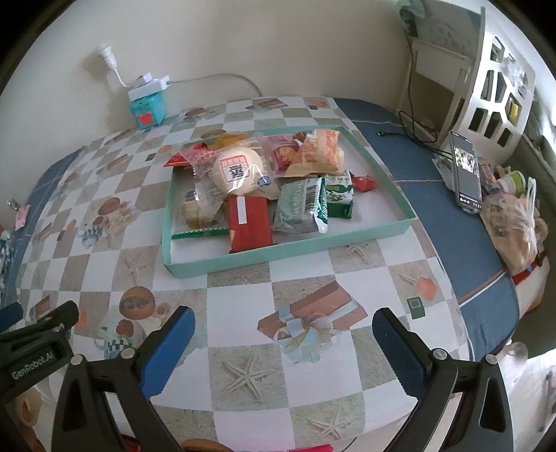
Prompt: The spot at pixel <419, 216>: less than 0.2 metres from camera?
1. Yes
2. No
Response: 2. No

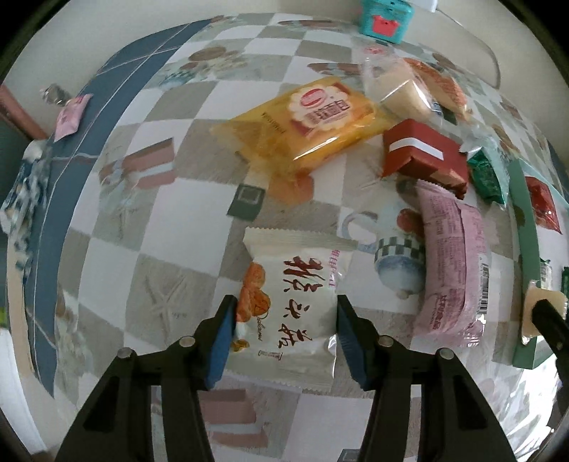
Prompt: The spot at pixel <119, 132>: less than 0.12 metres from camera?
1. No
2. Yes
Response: 1. No

